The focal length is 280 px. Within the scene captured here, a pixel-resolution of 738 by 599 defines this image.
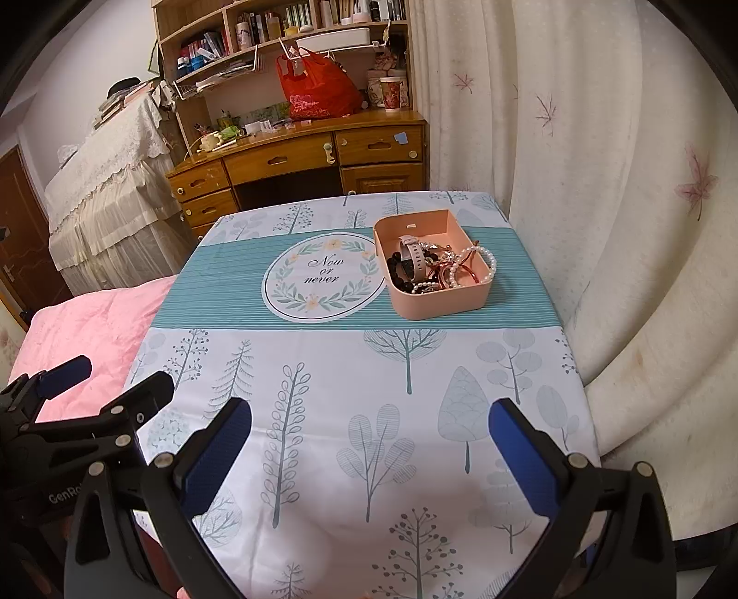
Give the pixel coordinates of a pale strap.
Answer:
[412,257]

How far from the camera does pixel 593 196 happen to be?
0.24 m

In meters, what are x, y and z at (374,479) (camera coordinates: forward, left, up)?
(0.235, -0.004, -0.154)

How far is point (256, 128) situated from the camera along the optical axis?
1.05 m

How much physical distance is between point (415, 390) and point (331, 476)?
4.93 inches

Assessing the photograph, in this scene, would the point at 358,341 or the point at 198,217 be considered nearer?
the point at 358,341

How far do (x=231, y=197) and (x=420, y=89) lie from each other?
0.94 meters

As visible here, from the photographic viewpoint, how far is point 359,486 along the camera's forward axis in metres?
0.23

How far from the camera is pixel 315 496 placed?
0.747ft

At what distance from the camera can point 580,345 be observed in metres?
0.28

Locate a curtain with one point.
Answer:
(599, 184)

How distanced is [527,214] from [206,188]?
1270 millimetres

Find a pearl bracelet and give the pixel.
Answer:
[479,257]

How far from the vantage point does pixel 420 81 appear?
0.80m

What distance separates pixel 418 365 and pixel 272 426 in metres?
0.17

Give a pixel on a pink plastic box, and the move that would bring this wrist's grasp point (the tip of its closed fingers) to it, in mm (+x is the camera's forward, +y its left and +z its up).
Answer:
(438,306), offset (204, -81, 50)

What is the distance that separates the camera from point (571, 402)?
9.84 inches

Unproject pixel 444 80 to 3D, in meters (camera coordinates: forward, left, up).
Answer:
(0.516, -0.192, 0.609)

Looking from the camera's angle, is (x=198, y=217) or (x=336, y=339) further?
(x=198, y=217)

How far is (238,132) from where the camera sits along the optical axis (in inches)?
43.44

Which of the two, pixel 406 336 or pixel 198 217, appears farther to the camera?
pixel 198 217
